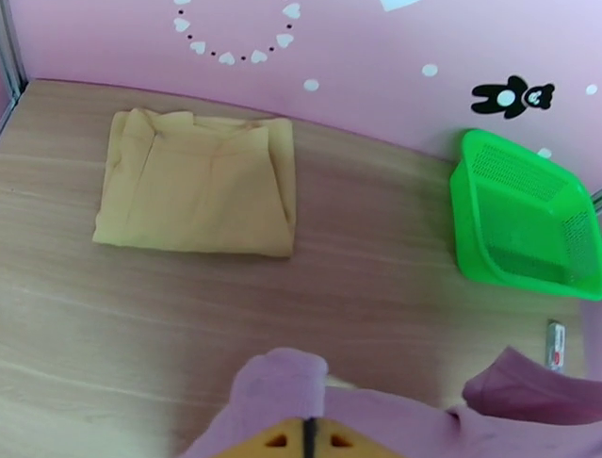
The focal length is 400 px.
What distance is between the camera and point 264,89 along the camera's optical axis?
0.566 metres

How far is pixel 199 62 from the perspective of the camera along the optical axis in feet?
1.708

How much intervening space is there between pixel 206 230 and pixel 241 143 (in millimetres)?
137

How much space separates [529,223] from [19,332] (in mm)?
858

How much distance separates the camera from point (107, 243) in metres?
0.434

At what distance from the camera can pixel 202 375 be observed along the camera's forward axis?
0.421m

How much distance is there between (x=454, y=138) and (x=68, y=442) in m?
0.723

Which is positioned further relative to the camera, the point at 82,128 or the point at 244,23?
the point at 82,128

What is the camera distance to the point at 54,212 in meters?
0.439

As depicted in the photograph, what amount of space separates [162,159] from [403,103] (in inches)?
14.21

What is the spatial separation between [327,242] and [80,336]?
34.3 centimetres

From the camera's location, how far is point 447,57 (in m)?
0.482

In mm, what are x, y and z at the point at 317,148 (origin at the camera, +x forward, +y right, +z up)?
(598, 24, 123)

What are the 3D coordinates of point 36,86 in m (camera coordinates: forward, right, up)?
(0.499, -0.434, 0.236)

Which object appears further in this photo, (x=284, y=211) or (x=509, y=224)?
(x=509, y=224)

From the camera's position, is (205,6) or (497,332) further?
(497,332)

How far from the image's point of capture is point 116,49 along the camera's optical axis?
488 mm

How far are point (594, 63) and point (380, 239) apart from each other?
17.60 inches

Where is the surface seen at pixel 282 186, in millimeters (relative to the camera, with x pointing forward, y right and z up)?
(538, -25, 58)

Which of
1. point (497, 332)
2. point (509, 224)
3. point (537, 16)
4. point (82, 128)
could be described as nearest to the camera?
point (537, 16)

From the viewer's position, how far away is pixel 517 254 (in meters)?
0.635

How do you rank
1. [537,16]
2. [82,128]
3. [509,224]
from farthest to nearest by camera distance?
[509,224] > [82,128] > [537,16]

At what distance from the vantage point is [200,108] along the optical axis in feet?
1.865
